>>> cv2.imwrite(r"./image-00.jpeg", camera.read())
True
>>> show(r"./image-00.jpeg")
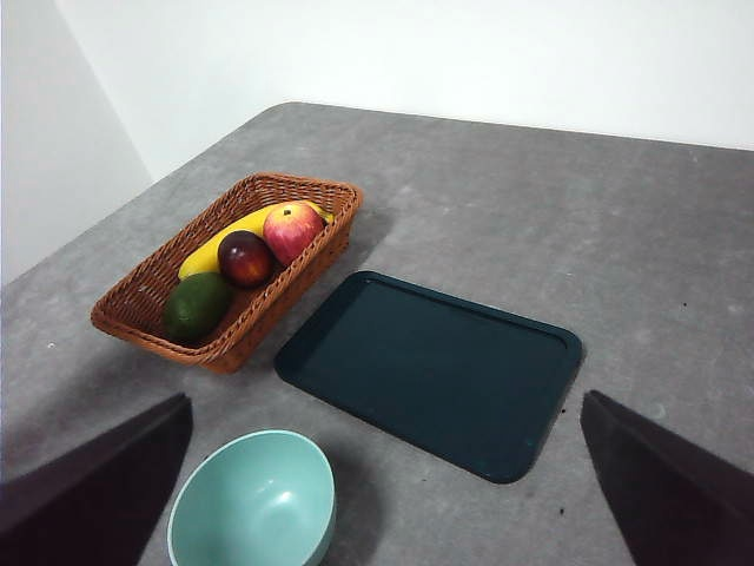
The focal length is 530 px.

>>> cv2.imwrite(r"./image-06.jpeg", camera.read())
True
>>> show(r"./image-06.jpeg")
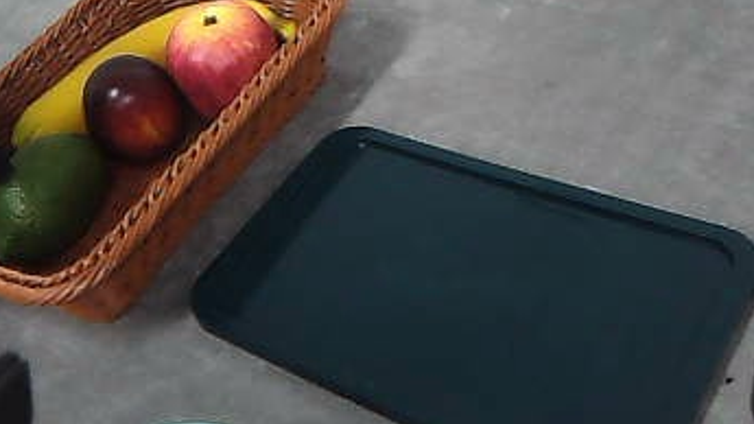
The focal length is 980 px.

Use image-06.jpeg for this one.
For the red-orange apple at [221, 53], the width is 7 cm.
